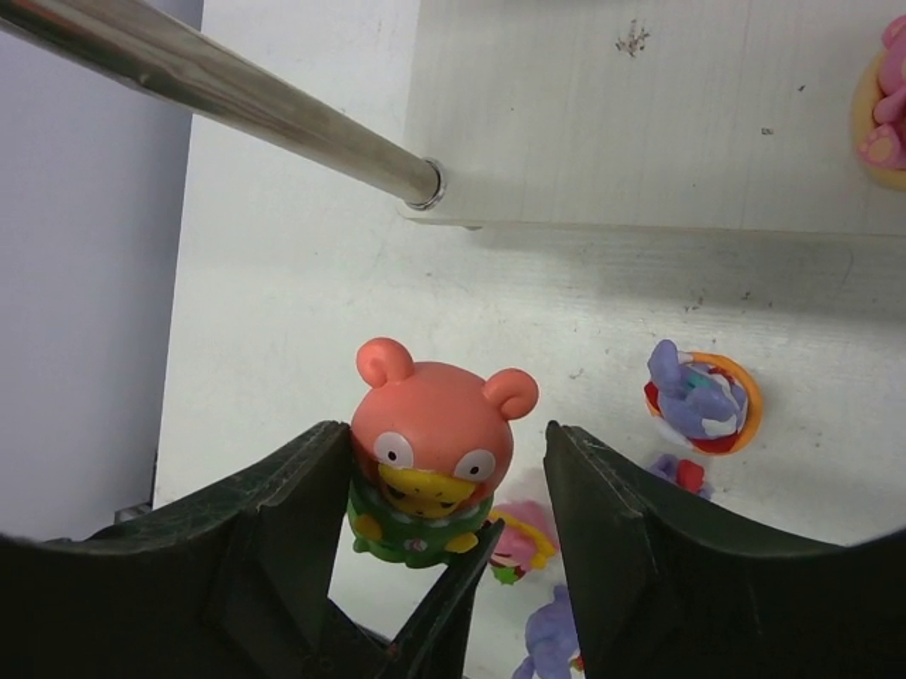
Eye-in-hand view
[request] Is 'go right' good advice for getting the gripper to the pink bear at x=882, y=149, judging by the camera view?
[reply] yes
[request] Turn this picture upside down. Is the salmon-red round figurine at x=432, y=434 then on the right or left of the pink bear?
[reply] right
